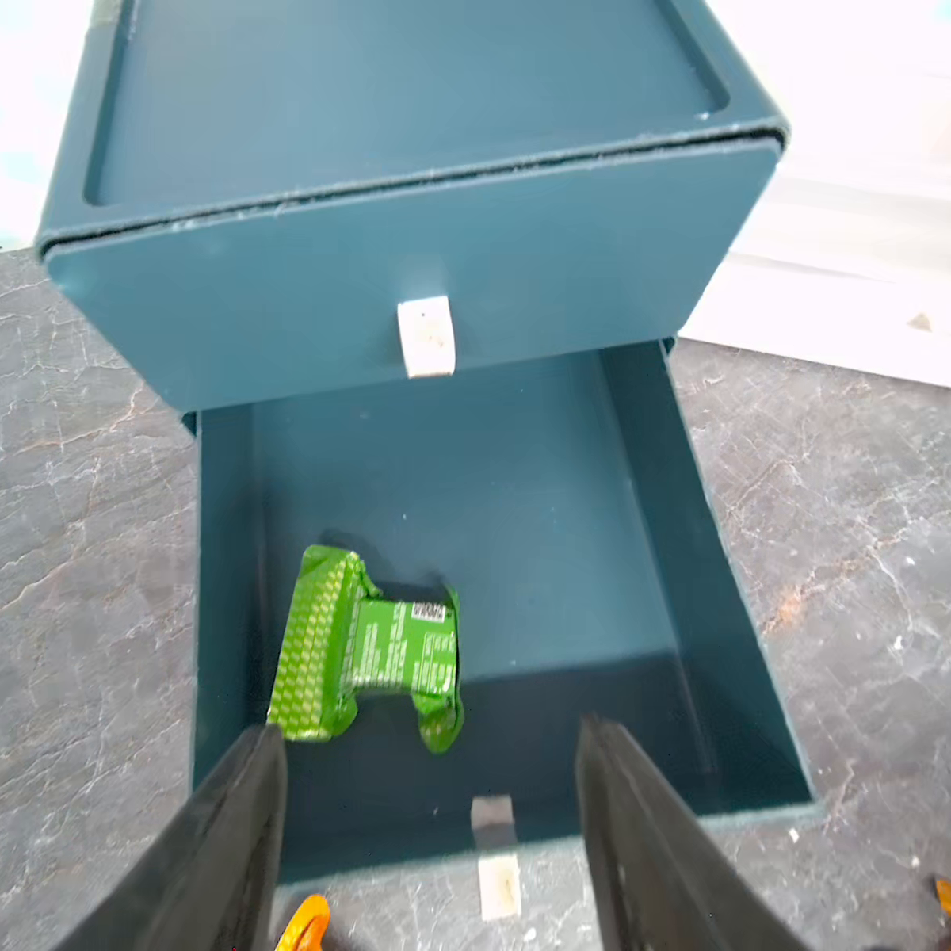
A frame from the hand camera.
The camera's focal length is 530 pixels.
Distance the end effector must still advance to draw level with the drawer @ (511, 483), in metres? 0.165 metres in the pointing direction.
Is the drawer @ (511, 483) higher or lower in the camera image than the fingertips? In the camera image, the drawer @ (511, 483) appears higher than the fingertips.
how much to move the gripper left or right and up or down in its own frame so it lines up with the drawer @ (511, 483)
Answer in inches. You'd move 1.7 inches right and 1.5 inches down.
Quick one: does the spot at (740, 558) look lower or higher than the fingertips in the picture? The spot at (740, 558) is higher in the picture.
